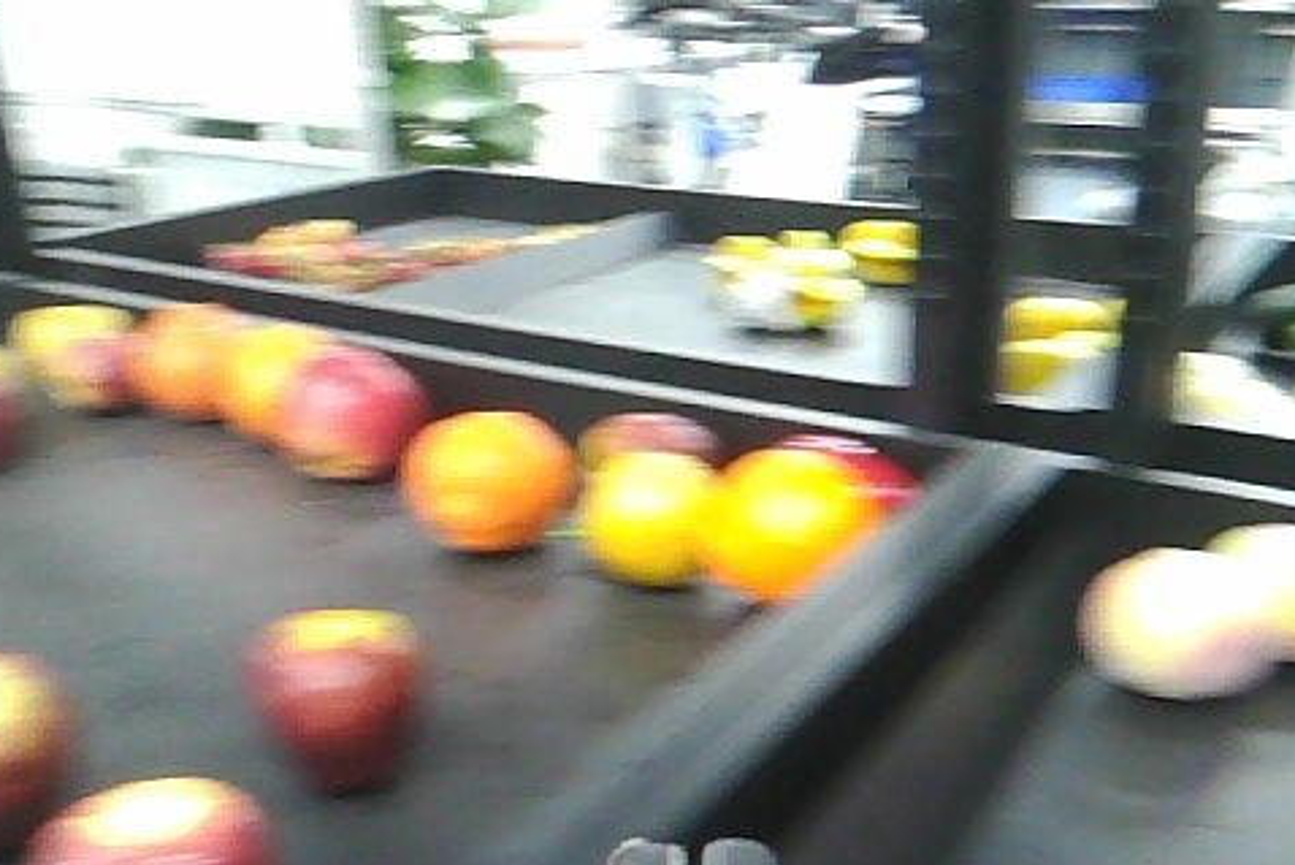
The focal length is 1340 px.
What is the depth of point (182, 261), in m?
1.683
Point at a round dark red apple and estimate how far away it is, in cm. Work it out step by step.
Pixel: (337, 676)
Opposite edges: (335, 611), (335, 793)
Span in pixels = 793 - 611 = 182 px
Physical span: about 8.5 cm
Distance from the camera = focal length * physical span / span in pixels = 1340 * 8.5 / 182 = 62.6 cm
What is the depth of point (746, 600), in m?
0.832
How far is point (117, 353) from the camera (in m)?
1.157
